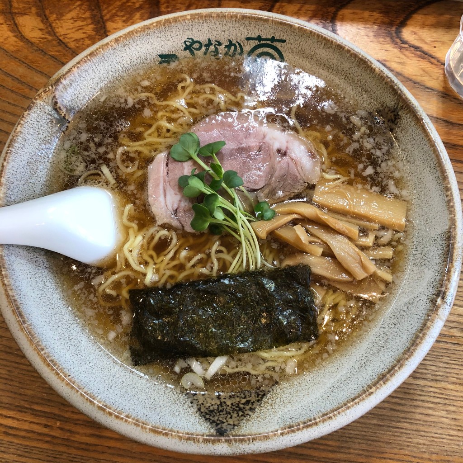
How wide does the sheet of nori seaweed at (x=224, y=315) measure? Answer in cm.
3 cm.

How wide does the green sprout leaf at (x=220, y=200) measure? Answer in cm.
3 cm.

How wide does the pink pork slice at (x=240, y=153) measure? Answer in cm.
5 cm.

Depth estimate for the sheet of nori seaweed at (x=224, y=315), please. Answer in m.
0.21 m.

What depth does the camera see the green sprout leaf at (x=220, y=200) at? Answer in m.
0.22 m.

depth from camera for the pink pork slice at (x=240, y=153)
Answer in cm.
24 cm.

